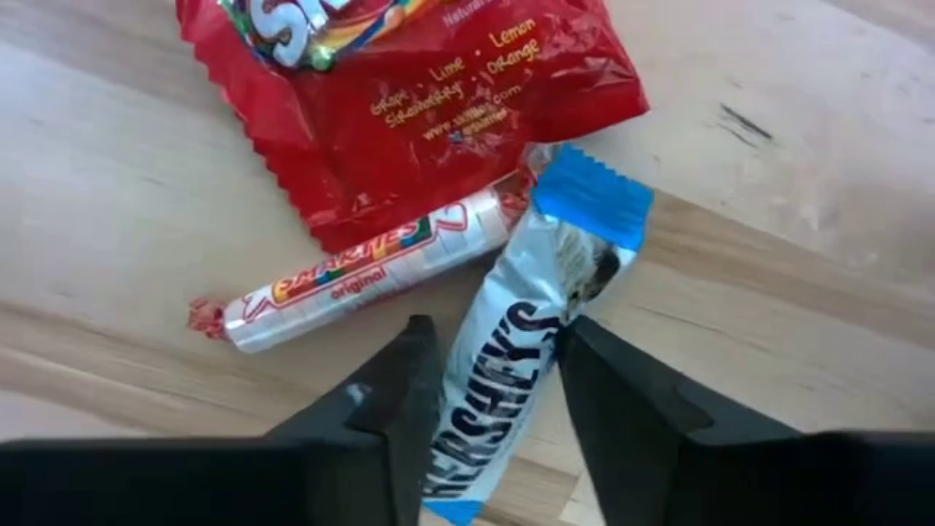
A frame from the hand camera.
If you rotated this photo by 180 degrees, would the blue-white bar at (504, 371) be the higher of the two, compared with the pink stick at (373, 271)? Yes.
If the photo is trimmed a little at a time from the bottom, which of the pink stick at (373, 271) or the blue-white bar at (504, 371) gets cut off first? The blue-white bar.
